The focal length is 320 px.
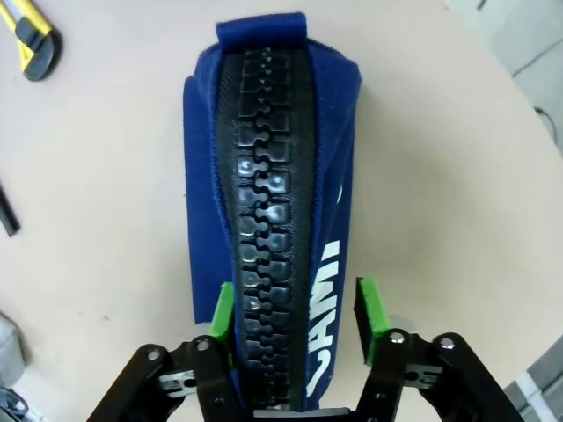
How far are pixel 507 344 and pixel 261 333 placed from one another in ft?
0.726

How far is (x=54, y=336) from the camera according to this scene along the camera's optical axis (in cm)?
22.7

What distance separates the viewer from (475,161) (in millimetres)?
160

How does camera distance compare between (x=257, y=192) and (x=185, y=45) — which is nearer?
(x=257, y=192)

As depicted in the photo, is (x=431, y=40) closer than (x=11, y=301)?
Yes

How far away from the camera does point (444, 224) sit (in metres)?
0.173

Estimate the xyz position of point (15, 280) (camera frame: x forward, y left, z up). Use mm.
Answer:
(213, 240, -57)

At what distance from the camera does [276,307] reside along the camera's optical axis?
0.093m

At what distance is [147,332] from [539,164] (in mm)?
296

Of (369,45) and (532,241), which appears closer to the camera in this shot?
(369,45)

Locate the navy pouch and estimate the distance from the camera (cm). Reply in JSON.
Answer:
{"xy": [273, 175], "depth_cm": 8.4}

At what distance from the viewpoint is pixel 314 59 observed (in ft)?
0.296

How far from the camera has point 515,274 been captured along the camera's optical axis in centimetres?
17.9

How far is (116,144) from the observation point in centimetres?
17.2

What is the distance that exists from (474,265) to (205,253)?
0.549 feet

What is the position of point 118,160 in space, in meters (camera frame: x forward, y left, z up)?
(0.175, 0.099, 0.035)

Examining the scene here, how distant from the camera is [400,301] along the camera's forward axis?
0.189 meters

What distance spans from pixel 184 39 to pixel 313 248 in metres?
0.138
